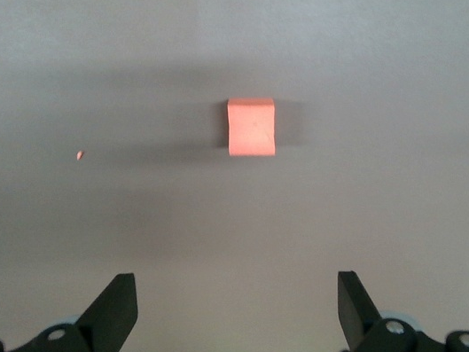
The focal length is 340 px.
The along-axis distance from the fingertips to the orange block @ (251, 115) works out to 265 millimeters.
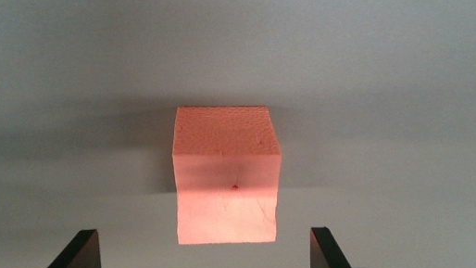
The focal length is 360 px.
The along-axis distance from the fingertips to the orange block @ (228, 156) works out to 27 millimeters.
